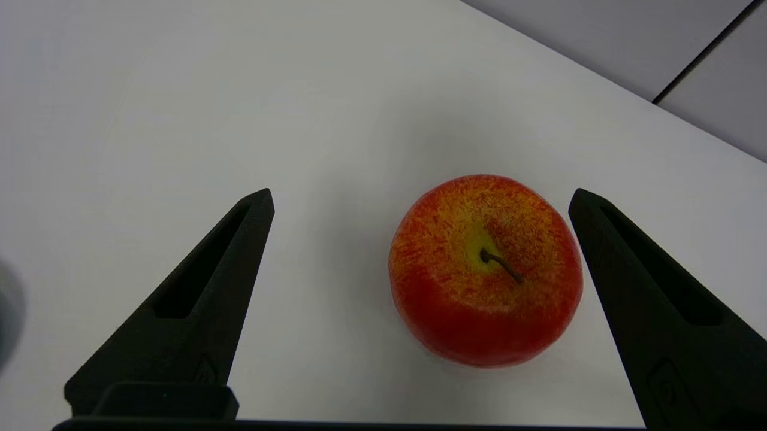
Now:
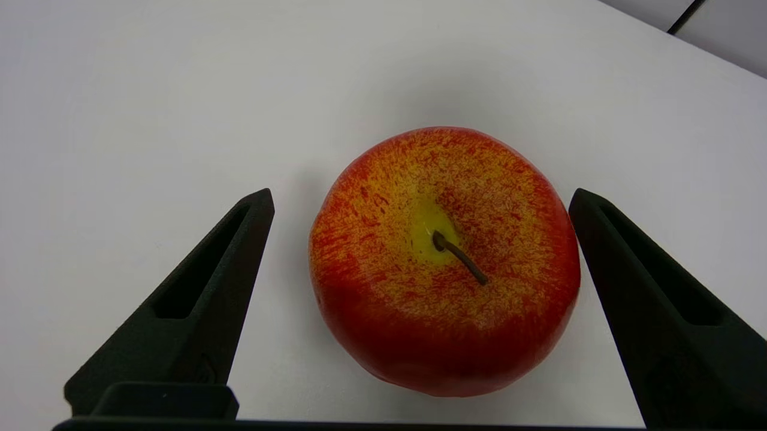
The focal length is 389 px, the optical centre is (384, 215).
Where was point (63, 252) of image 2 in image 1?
[146, 255]
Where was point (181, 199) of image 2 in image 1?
hidden
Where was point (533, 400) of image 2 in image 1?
[537, 392]
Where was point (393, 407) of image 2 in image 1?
[422, 394]
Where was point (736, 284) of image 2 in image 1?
hidden
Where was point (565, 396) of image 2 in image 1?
[565, 390]
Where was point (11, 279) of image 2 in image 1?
[103, 276]
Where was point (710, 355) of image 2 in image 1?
on the gripper
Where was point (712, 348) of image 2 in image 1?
on the gripper
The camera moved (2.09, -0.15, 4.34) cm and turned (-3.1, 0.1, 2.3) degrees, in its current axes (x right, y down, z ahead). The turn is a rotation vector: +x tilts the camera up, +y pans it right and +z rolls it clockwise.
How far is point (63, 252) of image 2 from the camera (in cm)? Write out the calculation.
Match in image 1: (146, 255)
Lens distortion: small
With the camera's turn undone = (146, 255) rotated by (3.1, -0.1, -2.3) degrees = (148, 243)
Parallax in x = 148 - 63 = 85 px
Pixels from centre = 148 - 384 = -236 px
Depth = (focal length * move right - pixels from centre * move ahead) / parallax = (389 * 2.09 - (-236) * 4.34) / 85 = (813.01 - (-1024.24)) / 85 = 1837.25 / 85 = 21.6 cm
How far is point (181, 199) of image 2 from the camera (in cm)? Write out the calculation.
Match in image 1: hidden, so can't triangulate
Estimated depth ≈ 22.1 cm
